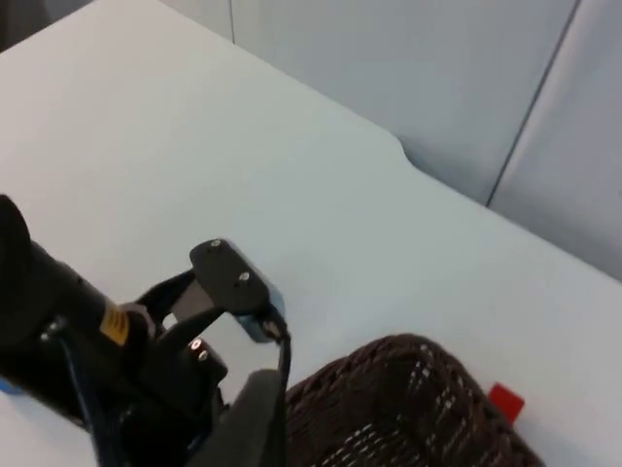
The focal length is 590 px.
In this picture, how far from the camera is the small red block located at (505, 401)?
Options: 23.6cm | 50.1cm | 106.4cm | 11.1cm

50.1cm

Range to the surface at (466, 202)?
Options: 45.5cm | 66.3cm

66.3cm

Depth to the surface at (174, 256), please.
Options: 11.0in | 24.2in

24.2in

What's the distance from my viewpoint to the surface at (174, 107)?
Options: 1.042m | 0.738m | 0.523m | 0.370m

0.738m

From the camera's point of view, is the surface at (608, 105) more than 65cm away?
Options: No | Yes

No

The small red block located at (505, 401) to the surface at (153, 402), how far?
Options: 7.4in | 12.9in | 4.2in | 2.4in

12.9in

